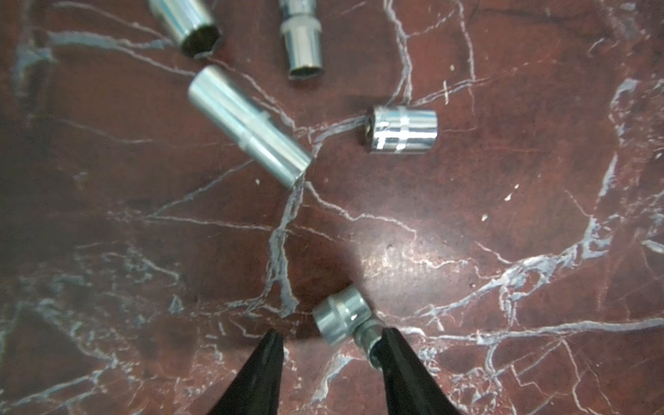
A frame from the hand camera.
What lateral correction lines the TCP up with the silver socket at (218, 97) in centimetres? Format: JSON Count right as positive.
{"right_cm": -4.0}
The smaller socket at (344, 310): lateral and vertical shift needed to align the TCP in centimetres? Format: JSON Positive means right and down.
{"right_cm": 0.6, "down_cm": -0.3}
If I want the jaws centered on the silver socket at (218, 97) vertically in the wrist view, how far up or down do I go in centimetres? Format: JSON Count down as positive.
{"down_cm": -8.3}
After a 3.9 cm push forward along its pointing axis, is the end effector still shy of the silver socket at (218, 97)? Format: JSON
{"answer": false}
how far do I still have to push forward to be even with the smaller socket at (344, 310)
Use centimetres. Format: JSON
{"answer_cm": 1.0}
